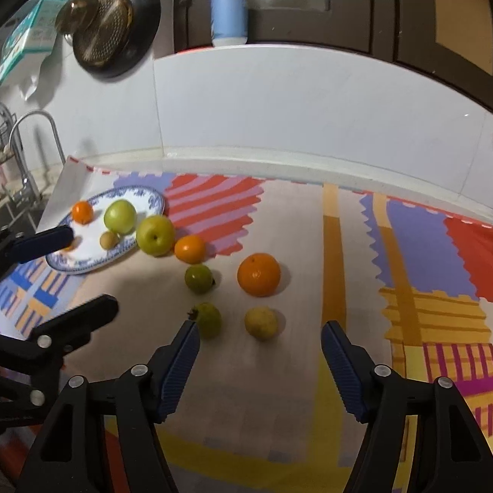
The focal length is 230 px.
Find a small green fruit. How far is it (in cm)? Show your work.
Location: (205, 314)
Endpoints: (197, 305), (217, 335)
Size in pixels = sqrt((217 - 197)**2 + (335 - 305)**2) = 36 px
Actual size ~ 3.0 cm
Depth = focal length * actual size / size in pixels = 230 * 3.0 / 36 = 19.2 cm
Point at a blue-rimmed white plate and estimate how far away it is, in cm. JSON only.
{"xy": [87, 257], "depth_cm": 25.3}
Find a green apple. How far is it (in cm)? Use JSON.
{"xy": [154, 233], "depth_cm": 24.0}
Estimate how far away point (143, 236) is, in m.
0.237
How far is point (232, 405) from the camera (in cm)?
15.3
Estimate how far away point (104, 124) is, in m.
0.361
